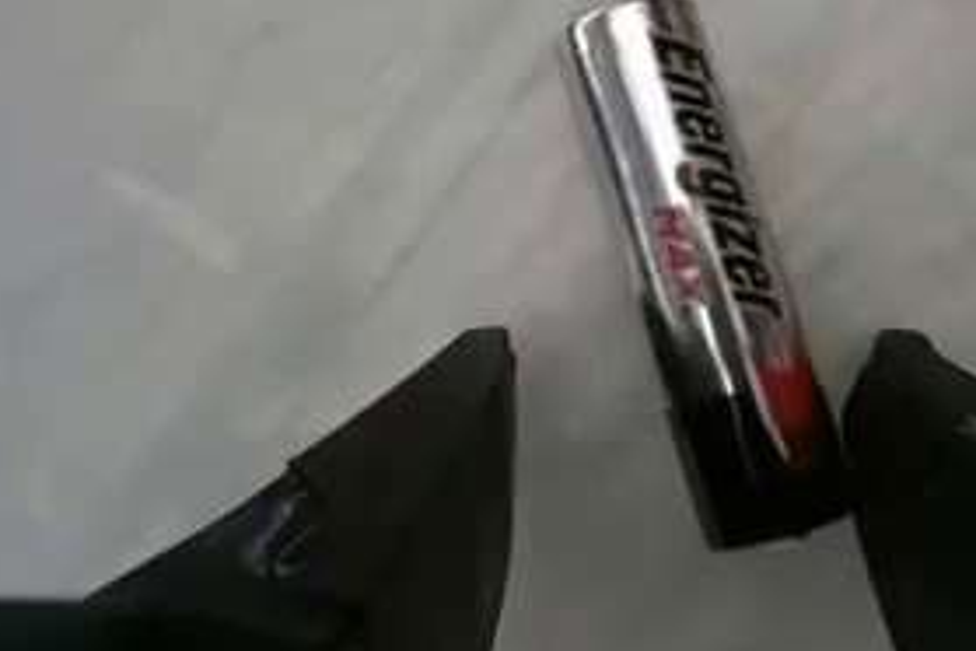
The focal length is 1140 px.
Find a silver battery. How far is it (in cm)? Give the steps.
Position in the image: (708, 260)
Endpoints: (628, 3), (785, 537)
Size in the image = sqrt((785 - 628)^2 + (537 - 3)^2) = 557 px
Physical size ≈ 5.3 cm
Distance = focal length * physical size / size in the image = 1140 * 5.3 / 557 = 10.8 cm
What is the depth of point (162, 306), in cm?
12.3
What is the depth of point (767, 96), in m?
0.117
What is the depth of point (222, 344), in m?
0.122
